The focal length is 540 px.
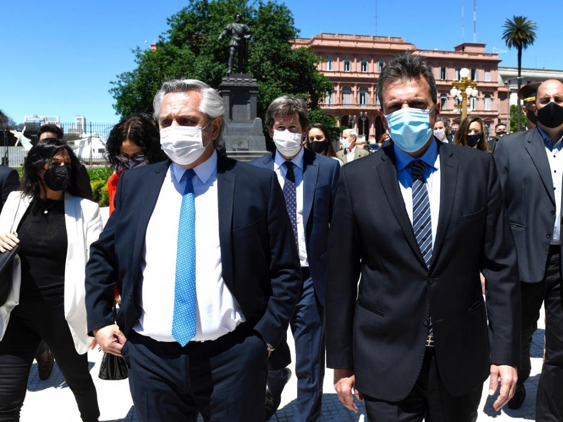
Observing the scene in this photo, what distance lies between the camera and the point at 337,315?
2319 mm

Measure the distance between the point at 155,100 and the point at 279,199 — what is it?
805mm

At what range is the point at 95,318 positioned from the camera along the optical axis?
2441mm

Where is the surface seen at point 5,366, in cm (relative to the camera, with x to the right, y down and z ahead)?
(-166, 94, 326)

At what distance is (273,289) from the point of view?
2.46 meters

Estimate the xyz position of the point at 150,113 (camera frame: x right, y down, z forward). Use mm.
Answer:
(-1157, -856, 4780)

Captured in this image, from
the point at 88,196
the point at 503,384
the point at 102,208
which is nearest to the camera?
the point at 503,384

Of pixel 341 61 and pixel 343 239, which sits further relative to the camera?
pixel 341 61

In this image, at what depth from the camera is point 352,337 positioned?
2.34 m

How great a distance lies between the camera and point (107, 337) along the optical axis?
7.99ft

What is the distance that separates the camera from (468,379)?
2.23 metres

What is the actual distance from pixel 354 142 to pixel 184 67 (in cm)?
2680

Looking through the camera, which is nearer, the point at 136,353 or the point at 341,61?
the point at 136,353

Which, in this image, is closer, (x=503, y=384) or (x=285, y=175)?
(x=503, y=384)

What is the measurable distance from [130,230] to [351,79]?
7102 centimetres

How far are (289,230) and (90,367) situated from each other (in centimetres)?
358

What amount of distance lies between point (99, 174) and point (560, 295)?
885 inches

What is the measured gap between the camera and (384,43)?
2846 inches

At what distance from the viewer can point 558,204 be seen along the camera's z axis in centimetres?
375

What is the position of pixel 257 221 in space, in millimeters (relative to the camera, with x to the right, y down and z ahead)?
(-109, 49, 2436)

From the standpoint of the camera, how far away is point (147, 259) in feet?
7.89

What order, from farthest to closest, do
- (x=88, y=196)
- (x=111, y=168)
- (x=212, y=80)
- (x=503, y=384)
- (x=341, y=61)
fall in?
(x=341, y=61)
(x=212, y=80)
(x=111, y=168)
(x=88, y=196)
(x=503, y=384)

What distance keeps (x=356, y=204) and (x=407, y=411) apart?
2.89 ft
